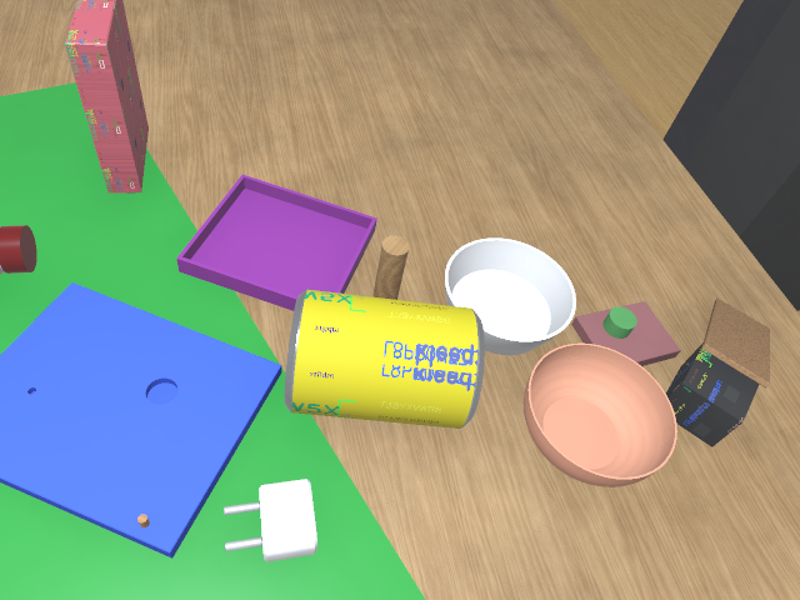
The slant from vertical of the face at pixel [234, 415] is 90 degrees.
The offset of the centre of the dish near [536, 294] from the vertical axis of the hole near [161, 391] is 24.1cm.
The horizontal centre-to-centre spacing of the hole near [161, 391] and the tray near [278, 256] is 14.5cm.
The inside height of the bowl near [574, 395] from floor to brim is 3.6cm.
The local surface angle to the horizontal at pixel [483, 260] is 71 degrees.
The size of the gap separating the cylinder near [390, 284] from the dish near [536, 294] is 3.3cm.
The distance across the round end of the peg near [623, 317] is 2.1cm.
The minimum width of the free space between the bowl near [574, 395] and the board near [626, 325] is 1.4cm.
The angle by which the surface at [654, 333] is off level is 0 degrees.
